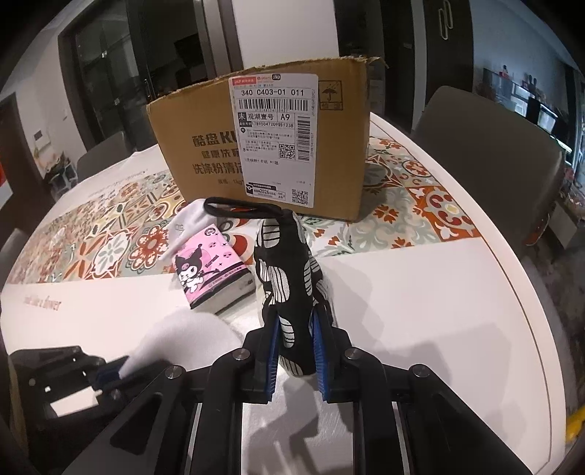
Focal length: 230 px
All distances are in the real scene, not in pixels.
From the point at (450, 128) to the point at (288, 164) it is 373 mm.
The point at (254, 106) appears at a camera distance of 150 mm.
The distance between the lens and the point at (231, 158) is 198 mm.
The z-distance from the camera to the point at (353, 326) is 147 mm.
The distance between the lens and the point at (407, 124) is 2274 mm.
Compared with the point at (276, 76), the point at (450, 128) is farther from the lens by 187 mm.
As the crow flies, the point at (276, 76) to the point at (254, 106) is 32 mm.
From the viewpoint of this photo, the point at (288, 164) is 185 mm away.
